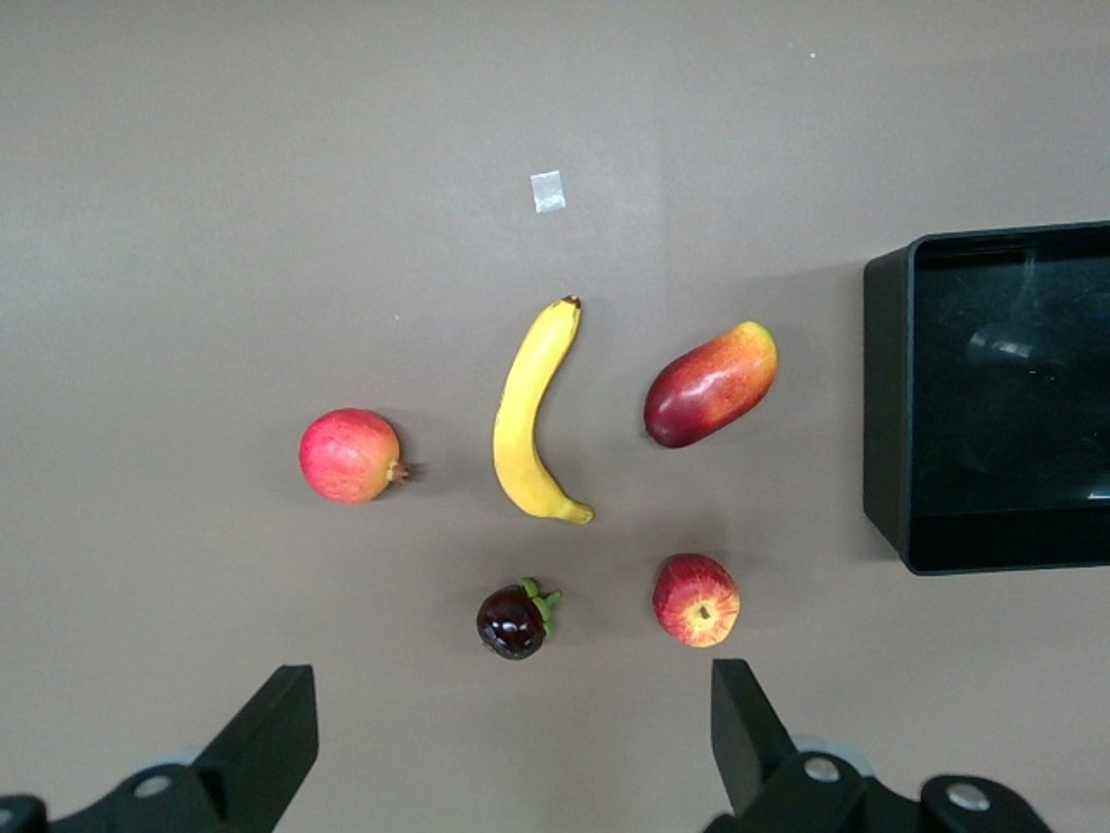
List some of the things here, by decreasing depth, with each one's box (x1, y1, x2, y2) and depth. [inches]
yellow banana: [493, 297, 595, 524], 21.6 in
black plastic bin: [864, 222, 1110, 574], 21.5 in
white tape piece: [531, 170, 565, 213], 21.2 in
red apple: [652, 554, 741, 647], 21.1 in
red apple: [300, 408, 408, 503], 20.4 in
red apple: [643, 321, 777, 448], 19.9 in

